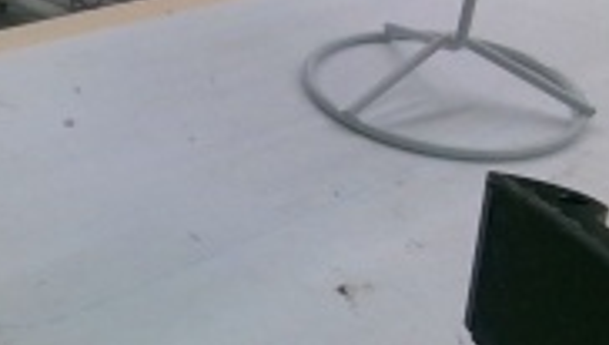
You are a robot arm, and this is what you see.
- Please tell me the depth of the point at (540, 92) as seen from the camera. Reply in plain English.
- About 0.402 m from the camera.
- Please tell me the depth of the point at (506, 88) as seen from the camera. Reply in plain English.
- About 0.410 m from the camera.
- Please tell me the depth of the point at (593, 192) as seen from the camera. Reply in plain English.
- About 0.332 m from the camera.
- Please tell me the depth of the point at (276, 316) as seen from the camera. Reply in plain English.
- About 0.243 m from the camera.
- Please tell me the depth of the point at (316, 38) as seen from the camera. Reply in plain English.
- About 0.442 m from the camera.
- Please tell me the depth of the point at (182, 152) as seen from the camera. Reply in plain English.
- About 0.322 m from the camera.
- Tell me the distance between the camera and the point at (383, 336). Reply in plain English.
- That's 0.242 m.
- how far away is the point at (540, 92) from the point at (506, 88)
Reply in plain English.
- I'd say 0.016 m.
